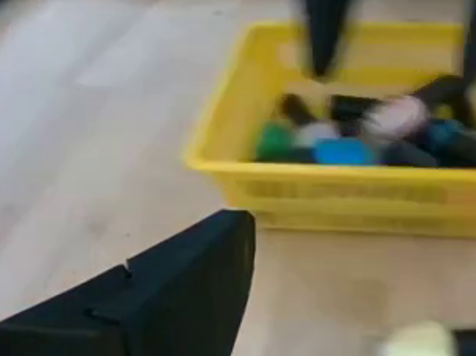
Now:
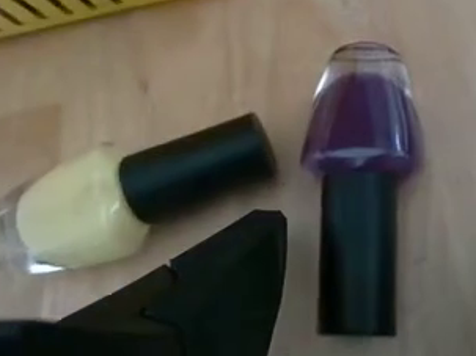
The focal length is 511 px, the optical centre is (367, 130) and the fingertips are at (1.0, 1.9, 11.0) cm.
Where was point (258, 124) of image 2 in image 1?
out of view
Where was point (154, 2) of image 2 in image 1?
[445, 236]
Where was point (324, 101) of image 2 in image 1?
out of view
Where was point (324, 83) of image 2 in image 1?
out of view
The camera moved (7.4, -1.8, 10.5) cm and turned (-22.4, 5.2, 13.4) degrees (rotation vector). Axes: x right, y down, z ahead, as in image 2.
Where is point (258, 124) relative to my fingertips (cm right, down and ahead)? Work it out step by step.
In image 1: out of view, so can't triangulate
Depth by eye ≈ 10.8 cm
Right of the camera = (x - centre x) × depth / focal length = (258 - 367) × 10.8 / 511 = -2.3 cm
Down from the camera = (y - centre y) × depth / focal length = (124 - 130) × 10.8 / 511 = -0.1 cm
Offset = (right, down, depth) - fingertips = (-2.3, -0.1, 10.8) - (1.0, 1.9, 11.0) = (-3.3, -2.0, -0.2) cm
Would the fingertips close on that exact spot? no
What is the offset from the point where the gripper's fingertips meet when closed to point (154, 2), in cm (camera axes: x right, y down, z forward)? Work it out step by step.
In image 1: (445, 236)
Lens distortion: small
Corrected for the turn = (445, 236) rotated by (22.4, -5.2, -13.4) degrees = (397, 20)
Parallax in x = 397 - 154 = 243 px
Pixels from centre = 397 - 367 = 30 px
Depth = (focal length × move right - pixels from centre × move ahead) / parallax = (511 × 7.4 - 30 × 10.5) / 243 = (3781.4 - 315) / 243 = 3466.4 / 243 = 14.3 cm
Right of the camera = (x - centre x) × depth / focal length = (154 - 367) × 14.3 / 511 = -6.0 cm
Down from the camera = (y - centre y) × depth / focal length = (2 - 130) × 14.3 / 511 = -3.6 cm
Offset = (right, down, depth) - fingertips = (-6.0, -3.6, 14.3) - (1.0, 1.9, 11.0) = (-7.0, -5.5, 3.3) cm
Would the fingertips close on that exact spot? no
